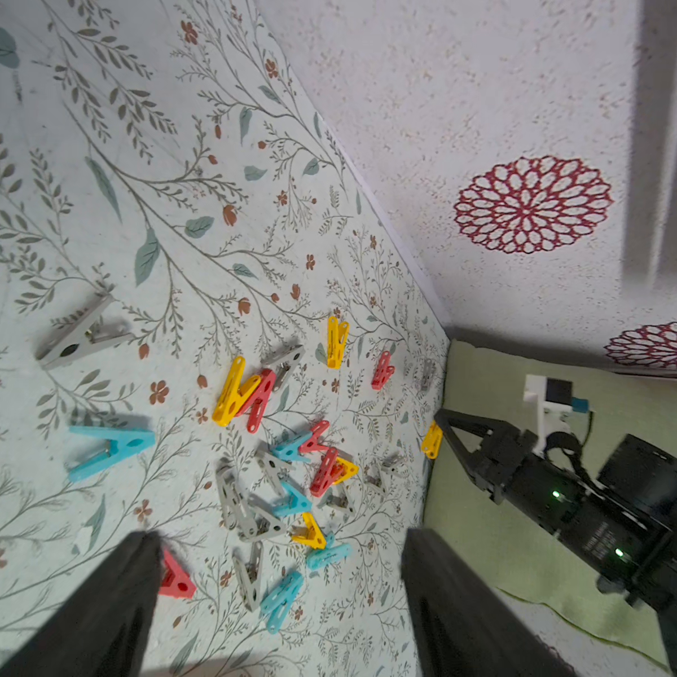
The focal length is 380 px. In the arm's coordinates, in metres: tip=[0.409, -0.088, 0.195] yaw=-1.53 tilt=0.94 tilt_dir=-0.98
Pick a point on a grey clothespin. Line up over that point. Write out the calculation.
Grey clothespin: at (75, 344)
Going straight down, the gripper lands at: (41, 421)
Gap right in the image ≈ 0.015 m
Gap up in the image ≈ 0.041 m
Image right, in the arm's axes = (cos(yaw), sin(yaw)) = (cos(-1.53), sin(-1.53)) = (0.041, -0.999)
Image up, in the arm's axes = (-sin(yaw), cos(yaw)) = (0.999, 0.041)
Move = gap right × image right + gap up × image up = 0.015 × (0.041, -0.999) + 0.041 × (0.999, 0.041) = (0.042, -0.013) m
New position = tip + move = (0.409, -0.088) + (0.042, -0.013) = (0.451, -0.101) m
Length of the move = √(0.042² + (-0.013)²) = 0.044 m
Already lined up (within 0.02 m)? 0.044 ≥ 0.02, so no
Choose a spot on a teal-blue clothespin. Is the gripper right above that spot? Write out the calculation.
Teal-blue clothespin: at (127, 443)
Going straight down, the gripper lands at: (41, 421)
Gap right in the image ≈ 0.045 m
Gap up in the image ≈ -0.021 m
Image right, in the arm's axes = (cos(yaw), sin(yaw)) = (cos(-1.53), sin(-1.53)) = (0.041, -0.999)
Image up, in the arm's axes = (-sin(yaw), cos(yaw)) = (0.999, 0.041)
Move = gap right × image right + gap up × image up = 0.045 × (0.041, -0.999) + (-0.021) × (0.999, 0.041) = (-0.019, -0.046) m
New position = tip + move = (0.409, -0.088) + (-0.019, -0.046) = (0.390, -0.134) m
Length of the move = √((-0.019)² + (-0.046)²) = 0.050 m
Lined up (within 0.02 m)? 0.050 ≥ 0.02, so no
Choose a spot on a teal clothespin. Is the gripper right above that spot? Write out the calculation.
Teal clothespin: at (278, 602)
Going straight down, the gripper lands at: (41, 421)
Gap right in the image ≈ 0.197 m
Gap up in the image ≈ -0.207 m
Image right, in the arm's axes = (cos(yaw), sin(yaw)) = (cos(-1.53), sin(-1.53)) = (0.041, -0.999)
Image up, in the arm's axes = (-sin(yaw), cos(yaw)) = (0.999, 0.041)
Move = gap right × image right + gap up × image up = 0.197 × (0.041, -0.999) + (-0.207) × (0.999, 0.041) = (-0.199, -0.205) m
New position = tip + move = (0.409, -0.088) + (-0.199, -0.205) = (0.210, -0.293) m
Length of the move = √((-0.199)² + (-0.205)²) = 0.286 m
Lined up (within 0.02 m)? 0.286 ≥ 0.02, so no
